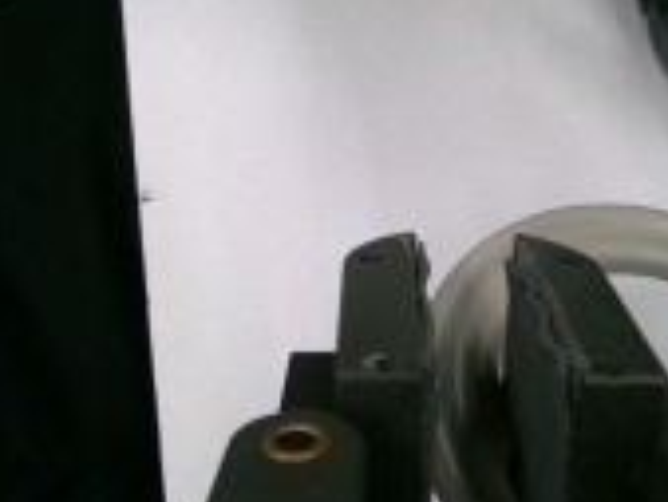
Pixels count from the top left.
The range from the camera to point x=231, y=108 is 0.20 m.
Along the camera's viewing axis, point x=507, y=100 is 0.19 m out.
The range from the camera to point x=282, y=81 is 0.21 m.
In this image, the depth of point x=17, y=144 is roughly 0.25 m.
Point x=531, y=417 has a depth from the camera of 0.08 m.
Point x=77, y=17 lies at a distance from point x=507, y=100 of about 0.15 m.
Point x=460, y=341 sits 0.10 m from the camera.
